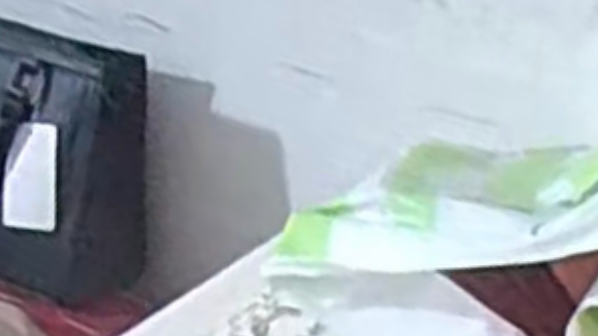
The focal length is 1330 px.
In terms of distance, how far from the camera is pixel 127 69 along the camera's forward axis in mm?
1079

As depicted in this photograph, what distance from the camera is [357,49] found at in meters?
1.02

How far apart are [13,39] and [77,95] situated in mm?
79

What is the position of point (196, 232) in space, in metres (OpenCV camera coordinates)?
(-0.089, 0.056, 1.146)

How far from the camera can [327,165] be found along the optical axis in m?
1.04

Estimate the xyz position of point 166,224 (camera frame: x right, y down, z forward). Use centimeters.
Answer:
(-11.4, 4.9, 114.3)

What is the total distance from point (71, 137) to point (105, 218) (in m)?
0.08

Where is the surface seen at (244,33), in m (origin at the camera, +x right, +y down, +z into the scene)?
(-0.044, -0.109, 1.084)

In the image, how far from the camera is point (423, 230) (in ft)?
2.31

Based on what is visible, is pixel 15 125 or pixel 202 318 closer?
pixel 202 318

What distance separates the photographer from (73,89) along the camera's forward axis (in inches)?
41.70

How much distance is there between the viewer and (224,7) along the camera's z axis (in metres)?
1.09

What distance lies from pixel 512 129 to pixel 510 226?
257mm

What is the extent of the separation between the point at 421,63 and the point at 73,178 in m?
0.29

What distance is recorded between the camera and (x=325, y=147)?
1043 millimetres

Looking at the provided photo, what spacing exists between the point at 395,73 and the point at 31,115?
0.30 m

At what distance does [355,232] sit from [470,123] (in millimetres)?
268

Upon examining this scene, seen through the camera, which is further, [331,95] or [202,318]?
[331,95]

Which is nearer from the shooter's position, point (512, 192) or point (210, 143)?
point (512, 192)

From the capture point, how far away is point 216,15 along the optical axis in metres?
1.09

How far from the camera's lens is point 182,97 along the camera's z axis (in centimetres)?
111.6
